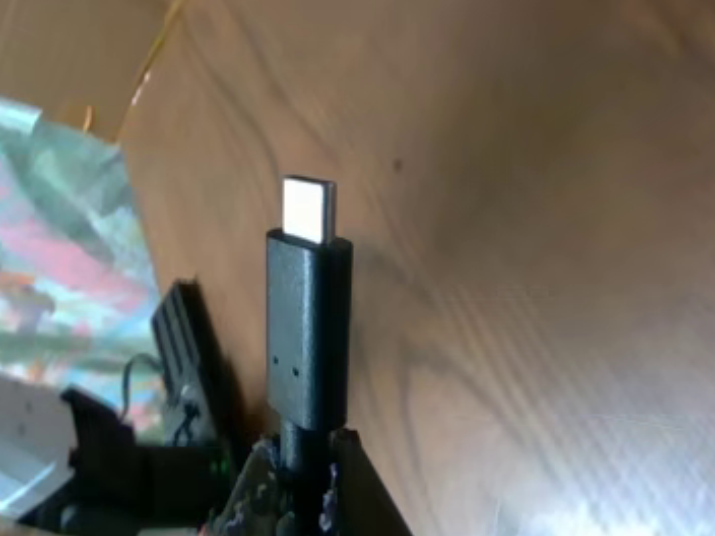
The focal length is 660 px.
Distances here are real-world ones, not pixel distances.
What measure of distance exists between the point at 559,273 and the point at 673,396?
0.080 m

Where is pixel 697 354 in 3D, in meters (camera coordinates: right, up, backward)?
(0.142, -0.036, -0.294)

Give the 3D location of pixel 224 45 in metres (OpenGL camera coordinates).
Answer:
(-0.144, 0.239, -0.692)

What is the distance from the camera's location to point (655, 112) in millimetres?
328

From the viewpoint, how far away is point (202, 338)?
1.921ft

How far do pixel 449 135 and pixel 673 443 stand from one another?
218 mm

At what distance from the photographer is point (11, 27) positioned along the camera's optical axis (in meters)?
0.743

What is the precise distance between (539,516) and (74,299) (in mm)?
964

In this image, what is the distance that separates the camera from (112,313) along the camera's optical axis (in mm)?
1153

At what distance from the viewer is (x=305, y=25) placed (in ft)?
1.892

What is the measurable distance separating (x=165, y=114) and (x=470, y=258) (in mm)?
519

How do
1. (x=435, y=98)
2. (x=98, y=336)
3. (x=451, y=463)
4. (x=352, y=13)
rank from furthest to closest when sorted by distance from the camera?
(x=98, y=336), (x=352, y=13), (x=435, y=98), (x=451, y=463)

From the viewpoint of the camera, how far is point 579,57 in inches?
14.34

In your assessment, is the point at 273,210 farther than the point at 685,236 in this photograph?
Yes

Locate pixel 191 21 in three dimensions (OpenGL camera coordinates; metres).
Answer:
(-0.200, 0.298, -0.773)

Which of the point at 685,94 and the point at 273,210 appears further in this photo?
the point at 273,210

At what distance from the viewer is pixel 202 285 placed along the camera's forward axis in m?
0.627

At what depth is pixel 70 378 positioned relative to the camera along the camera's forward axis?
121.1 cm

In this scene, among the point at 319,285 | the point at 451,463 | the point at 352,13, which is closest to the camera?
the point at 319,285

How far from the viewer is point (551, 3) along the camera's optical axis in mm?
385

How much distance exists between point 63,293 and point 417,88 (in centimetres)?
84.4

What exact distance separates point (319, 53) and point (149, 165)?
12.77 inches

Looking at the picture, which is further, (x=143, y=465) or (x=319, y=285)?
(x=143, y=465)
